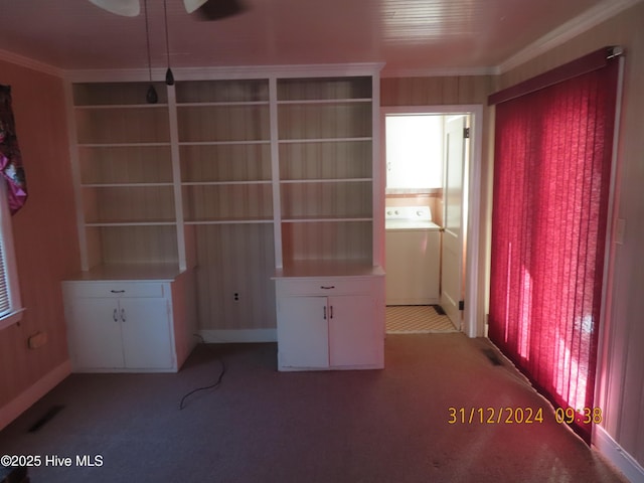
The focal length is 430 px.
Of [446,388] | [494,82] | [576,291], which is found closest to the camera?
[576,291]

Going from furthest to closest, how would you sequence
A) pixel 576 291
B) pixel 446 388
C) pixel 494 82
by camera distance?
pixel 494 82
pixel 446 388
pixel 576 291

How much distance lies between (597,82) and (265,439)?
2562 mm

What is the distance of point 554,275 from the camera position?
8.50ft

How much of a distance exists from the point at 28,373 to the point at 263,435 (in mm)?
1645

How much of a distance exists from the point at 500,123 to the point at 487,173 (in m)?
0.44

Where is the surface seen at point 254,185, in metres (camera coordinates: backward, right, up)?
(-3.67, -0.57, 0.47)

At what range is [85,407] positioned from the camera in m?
2.84

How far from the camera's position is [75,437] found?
2.51m

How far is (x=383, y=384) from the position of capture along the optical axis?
10.0 feet

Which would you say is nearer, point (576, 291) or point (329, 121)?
point (576, 291)

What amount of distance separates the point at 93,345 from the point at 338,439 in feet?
6.65

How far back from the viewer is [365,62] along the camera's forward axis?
3199 mm

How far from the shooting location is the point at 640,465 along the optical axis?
1.99m

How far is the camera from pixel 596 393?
227 cm

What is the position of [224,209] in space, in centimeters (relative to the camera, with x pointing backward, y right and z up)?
(-371, -83, 27)

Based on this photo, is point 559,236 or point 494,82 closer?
point 559,236

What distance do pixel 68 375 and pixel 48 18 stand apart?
245cm

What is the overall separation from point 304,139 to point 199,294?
164 cm

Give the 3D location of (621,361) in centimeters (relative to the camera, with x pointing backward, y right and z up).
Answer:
(-209, 144, -58)

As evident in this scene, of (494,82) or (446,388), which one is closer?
(446,388)

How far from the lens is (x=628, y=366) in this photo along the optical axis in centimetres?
205

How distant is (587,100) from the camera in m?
2.23
